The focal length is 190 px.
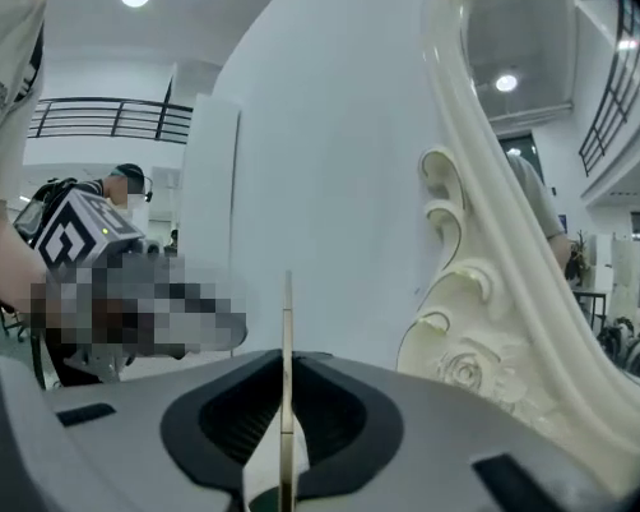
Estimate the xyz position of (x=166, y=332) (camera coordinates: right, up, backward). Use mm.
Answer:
(-112, -58, -110)

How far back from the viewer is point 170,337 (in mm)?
112

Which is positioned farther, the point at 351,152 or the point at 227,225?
the point at 227,225

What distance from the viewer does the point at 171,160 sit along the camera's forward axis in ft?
8.041

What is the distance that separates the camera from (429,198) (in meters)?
0.238

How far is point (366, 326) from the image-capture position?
0.313 m

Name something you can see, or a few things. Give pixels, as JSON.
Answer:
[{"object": "stick", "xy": [286, 393]}]

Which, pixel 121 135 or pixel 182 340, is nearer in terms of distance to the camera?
pixel 182 340

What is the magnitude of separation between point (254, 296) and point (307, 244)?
0.361 meters

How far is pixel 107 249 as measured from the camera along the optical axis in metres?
0.086

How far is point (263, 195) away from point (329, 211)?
1.089 feet

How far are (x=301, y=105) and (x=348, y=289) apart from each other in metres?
0.486

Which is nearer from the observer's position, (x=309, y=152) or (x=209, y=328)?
(x=209, y=328)

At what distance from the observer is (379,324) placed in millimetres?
294

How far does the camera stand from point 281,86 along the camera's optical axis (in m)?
0.529

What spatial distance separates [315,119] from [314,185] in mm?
169

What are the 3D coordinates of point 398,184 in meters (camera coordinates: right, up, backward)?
(0.116, 0.103, -0.270)

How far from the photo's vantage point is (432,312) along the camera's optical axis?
201 mm
